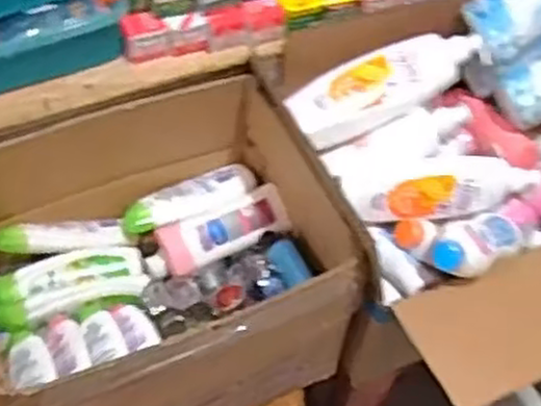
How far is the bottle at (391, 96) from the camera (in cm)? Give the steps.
Edges: (299, 127), (479, 37)
True size ≈ 23.4 cm
Size in the image = √((479 − 299)² + (127 − 37)²) = 201 px
Focal length ≈ 770 px
Depth = focal length × true size / size in the image = 770 × 23.4 / 201 = 89.6 cm
